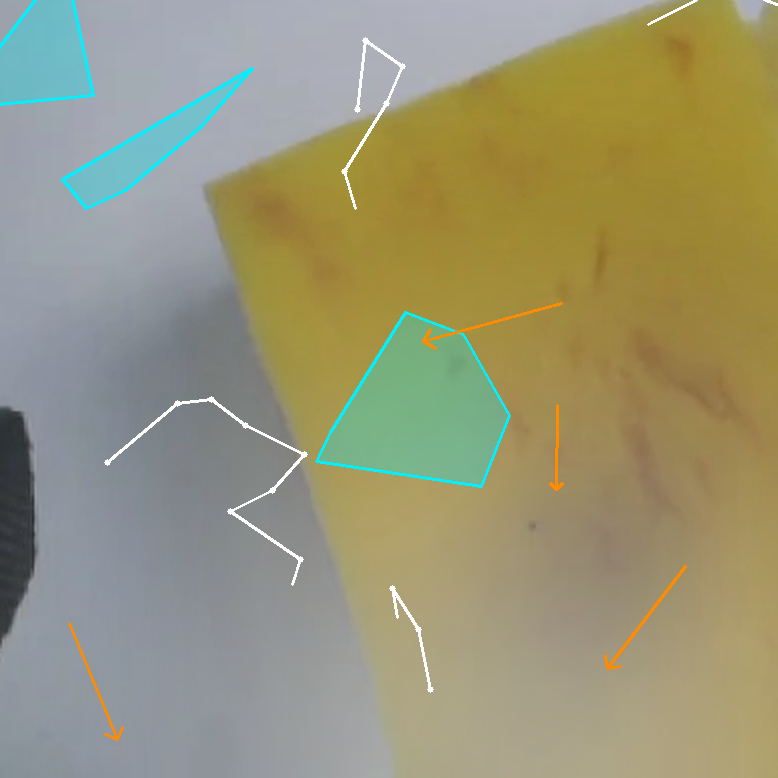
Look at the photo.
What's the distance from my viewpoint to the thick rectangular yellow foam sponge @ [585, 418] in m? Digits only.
0.153
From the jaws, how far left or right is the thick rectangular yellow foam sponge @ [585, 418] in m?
0.024 to the right
